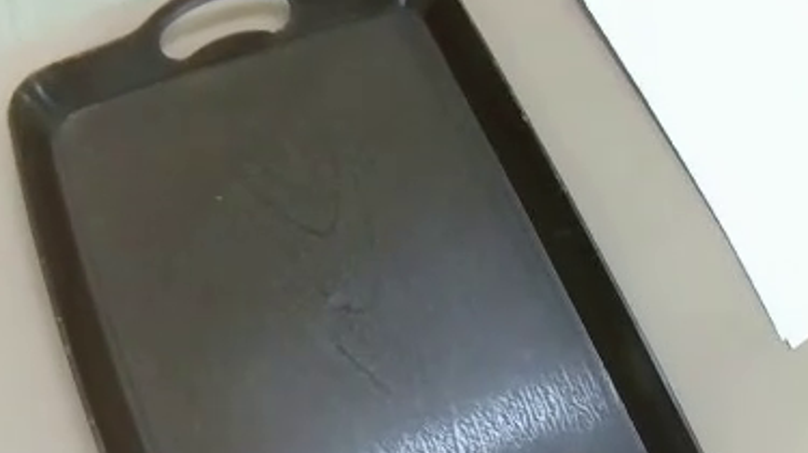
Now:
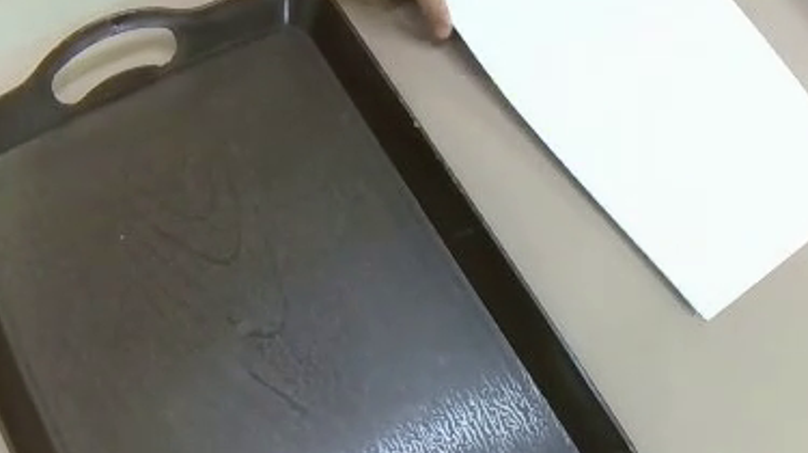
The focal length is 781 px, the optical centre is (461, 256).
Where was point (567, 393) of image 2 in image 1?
[646, 400]
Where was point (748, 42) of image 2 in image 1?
out of view
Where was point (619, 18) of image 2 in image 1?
[724, 35]
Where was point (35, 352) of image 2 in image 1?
[119, 304]
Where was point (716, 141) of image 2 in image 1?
[807, 167]
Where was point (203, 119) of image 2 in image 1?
[310, 90]
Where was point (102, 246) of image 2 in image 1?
[197, 205]
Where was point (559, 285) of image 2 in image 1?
[646, 293]
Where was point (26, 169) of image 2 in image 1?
[126, 120]
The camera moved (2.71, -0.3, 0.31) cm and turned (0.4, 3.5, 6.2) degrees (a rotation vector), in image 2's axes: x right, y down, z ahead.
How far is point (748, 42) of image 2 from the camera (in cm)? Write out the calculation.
Same point in image 1: out of view, so can't triangulate
Depth ≈ 58.4 cm
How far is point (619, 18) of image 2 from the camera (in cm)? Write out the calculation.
Same point in image 1: (724, 35)
Lens distortion: too large to triangulate
Depth ≈ 56.0 cm
